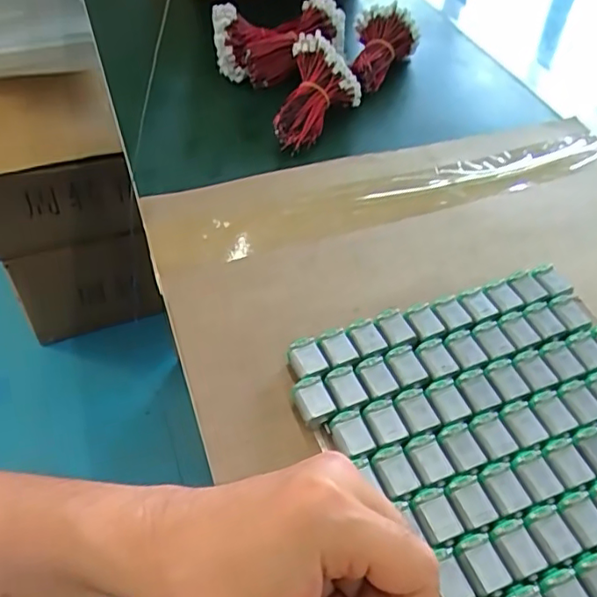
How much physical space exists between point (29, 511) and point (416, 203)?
33.6 cm

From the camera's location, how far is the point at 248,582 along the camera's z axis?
20.9 cm

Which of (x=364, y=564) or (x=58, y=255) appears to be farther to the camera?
(x=58, y=255)

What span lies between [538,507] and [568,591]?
39 mm

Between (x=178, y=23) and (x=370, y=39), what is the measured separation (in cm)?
29.3

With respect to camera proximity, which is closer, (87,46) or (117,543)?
(117,543)

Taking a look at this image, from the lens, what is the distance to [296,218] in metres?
0.452

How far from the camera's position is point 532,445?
1.030ft

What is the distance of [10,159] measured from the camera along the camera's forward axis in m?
1.108

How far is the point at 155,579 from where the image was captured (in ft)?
0.760

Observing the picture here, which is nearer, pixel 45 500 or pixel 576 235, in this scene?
pixel 45 500

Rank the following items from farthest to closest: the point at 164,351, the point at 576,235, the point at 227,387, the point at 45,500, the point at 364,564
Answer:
the point at 164,351 → the point at 576,235 → the point at 227,387 → the point at 45,500 → the point at 364,564

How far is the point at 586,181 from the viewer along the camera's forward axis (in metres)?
0.491

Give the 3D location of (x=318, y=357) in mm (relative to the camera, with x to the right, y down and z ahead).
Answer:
(12, 35, 349)

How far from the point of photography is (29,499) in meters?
0.282

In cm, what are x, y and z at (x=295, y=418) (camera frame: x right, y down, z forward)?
(-0.2, 6.9, 34.1)

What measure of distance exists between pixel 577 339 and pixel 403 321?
0.105 meters

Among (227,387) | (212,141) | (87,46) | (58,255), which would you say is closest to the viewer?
(227,387)

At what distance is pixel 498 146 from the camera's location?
0.521 metres

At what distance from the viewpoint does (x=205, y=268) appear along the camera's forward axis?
0.414m

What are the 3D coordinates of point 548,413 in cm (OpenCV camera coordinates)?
(13.7, 6.3, 32.6)

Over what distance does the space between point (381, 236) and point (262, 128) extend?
16.8 cm

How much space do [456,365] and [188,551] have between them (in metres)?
0.189
